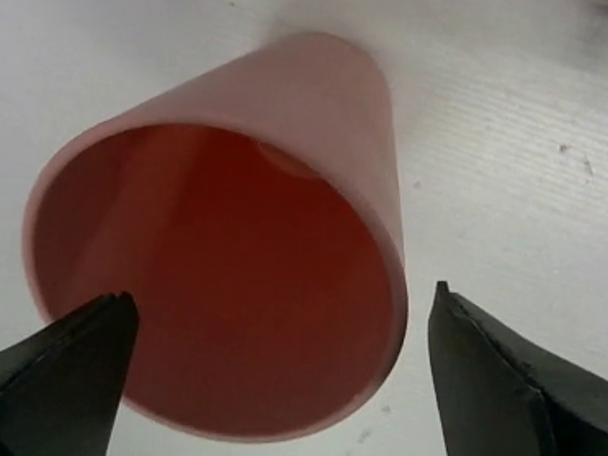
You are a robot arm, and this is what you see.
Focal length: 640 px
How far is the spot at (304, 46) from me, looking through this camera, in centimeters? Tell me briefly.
Around 20.5 centimetres.
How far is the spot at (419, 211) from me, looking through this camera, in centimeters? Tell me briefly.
Around 25.9 centimetres.
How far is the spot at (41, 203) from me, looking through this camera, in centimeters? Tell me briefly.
Around 13.8 centimetres.
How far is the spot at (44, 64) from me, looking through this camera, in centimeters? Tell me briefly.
Around 26.3 centimetres.
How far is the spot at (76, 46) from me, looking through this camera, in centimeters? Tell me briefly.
Around 25.6 centimetres.
